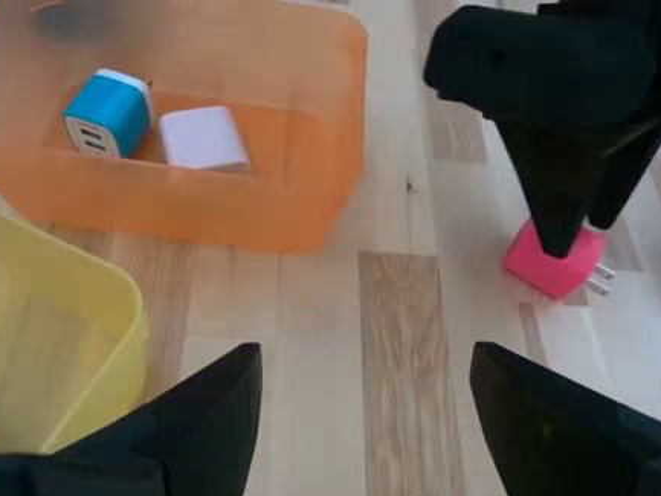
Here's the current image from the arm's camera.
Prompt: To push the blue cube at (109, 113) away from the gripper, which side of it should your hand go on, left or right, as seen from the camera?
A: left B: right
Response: B

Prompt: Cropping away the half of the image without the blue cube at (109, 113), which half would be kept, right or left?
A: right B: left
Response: B

